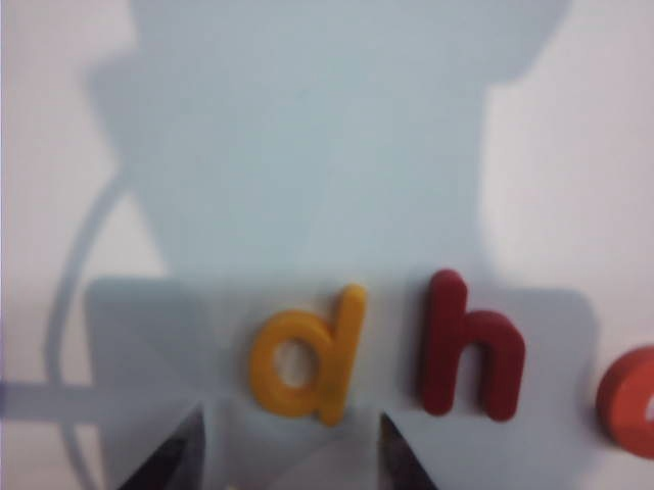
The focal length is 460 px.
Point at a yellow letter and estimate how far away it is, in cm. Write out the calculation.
Position in the image: (323, 395)
Endpoints: (258, 337), (354, 357)
Size in pixels = √((354 - 258)² + (357 - 337)²) = 98 px
True size ≈ 2.2 cm
Distance = focal length × true size / size in pixels = 460 × 2.2 / 98 = 10.3 cm
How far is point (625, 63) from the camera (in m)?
0.090
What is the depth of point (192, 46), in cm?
9.3
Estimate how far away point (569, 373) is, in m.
0.106
